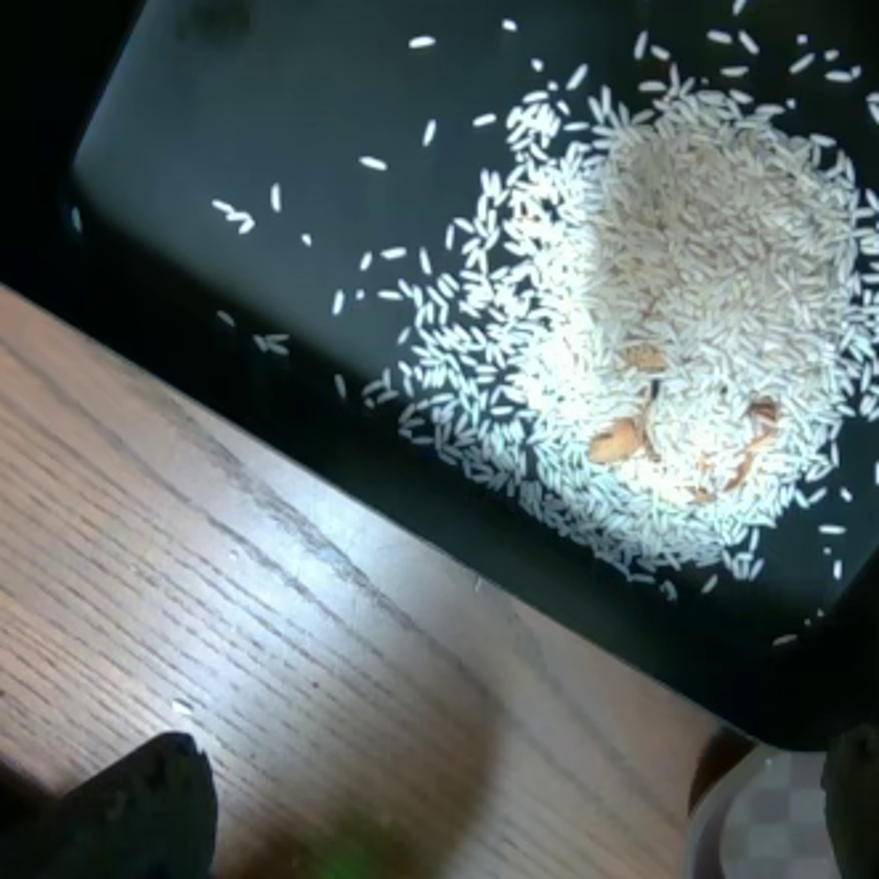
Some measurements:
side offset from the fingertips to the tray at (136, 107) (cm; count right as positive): -10.0
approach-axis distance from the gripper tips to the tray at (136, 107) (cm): 17.9
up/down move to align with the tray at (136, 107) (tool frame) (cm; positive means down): -5.9
